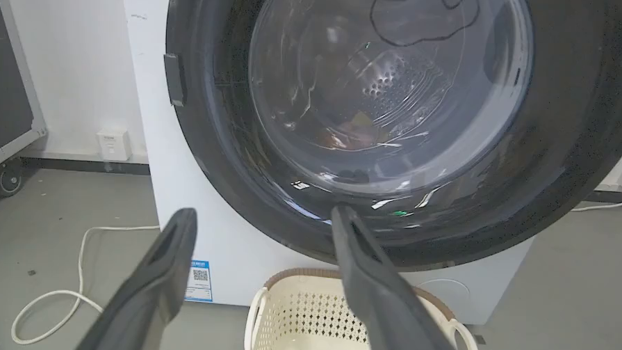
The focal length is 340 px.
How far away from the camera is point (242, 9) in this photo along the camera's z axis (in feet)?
1.336

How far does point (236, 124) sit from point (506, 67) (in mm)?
341

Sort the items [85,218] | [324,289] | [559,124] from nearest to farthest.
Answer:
1. [559,124]
2. [324,289]
3. [85,218]

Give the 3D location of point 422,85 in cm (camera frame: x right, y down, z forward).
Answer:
(14.8, -11.8, 48.4)

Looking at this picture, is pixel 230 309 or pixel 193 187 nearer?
pixel 193 187

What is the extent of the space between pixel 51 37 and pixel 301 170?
3.095 ft

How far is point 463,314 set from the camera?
0.659m

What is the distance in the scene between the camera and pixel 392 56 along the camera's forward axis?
0.469 metres

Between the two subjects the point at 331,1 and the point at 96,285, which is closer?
the point at 331,1

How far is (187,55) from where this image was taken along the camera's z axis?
0.403 m

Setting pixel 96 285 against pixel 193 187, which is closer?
pixel 193 187

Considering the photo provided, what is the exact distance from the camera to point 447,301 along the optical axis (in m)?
0.640

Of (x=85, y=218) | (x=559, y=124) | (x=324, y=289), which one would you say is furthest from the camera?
(x=85, y=218)

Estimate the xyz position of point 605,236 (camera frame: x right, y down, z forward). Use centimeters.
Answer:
(82.7, 17.3, 102.0)

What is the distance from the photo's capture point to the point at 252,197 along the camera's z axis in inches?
19.32

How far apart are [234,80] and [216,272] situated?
13.97 inches

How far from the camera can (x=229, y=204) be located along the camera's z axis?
19.65 inches

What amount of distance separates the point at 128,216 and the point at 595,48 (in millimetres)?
1021

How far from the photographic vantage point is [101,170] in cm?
114.6

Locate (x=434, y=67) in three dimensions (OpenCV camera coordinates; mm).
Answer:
(158, -139, 472)

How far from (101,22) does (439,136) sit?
0.953 metres

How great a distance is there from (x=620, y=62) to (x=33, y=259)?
3.670 ft

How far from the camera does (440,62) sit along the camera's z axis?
469 millimetres
